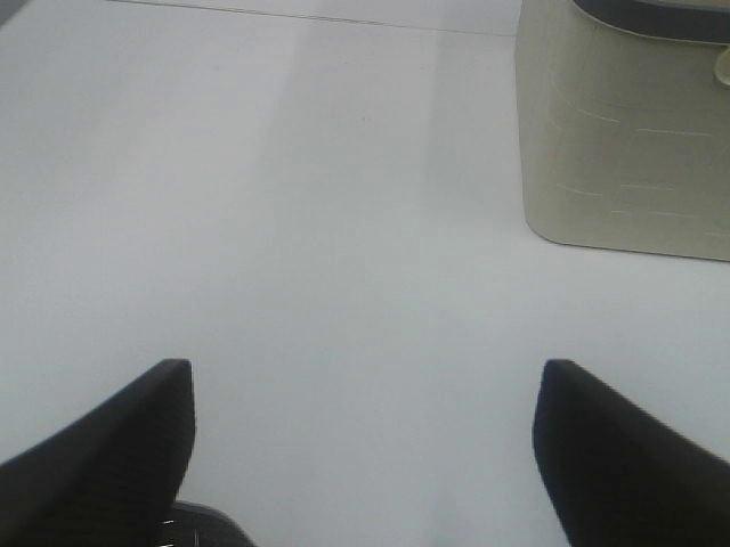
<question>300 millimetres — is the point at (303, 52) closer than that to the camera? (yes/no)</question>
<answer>No.</answer>
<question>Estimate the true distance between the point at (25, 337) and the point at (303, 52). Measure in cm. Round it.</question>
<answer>Estimated: 41 centimetres.</answer>
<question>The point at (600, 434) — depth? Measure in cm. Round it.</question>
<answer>I'd estimate 10 centimetres.</answer>
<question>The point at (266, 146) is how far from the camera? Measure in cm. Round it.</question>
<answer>54 centimetres or so.</answer>
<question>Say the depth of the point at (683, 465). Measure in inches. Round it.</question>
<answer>Looks like 3 inches.</answer>
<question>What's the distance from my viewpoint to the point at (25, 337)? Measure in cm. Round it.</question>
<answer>The camera is 41 centimetres from the point at (25, 337).</answer>
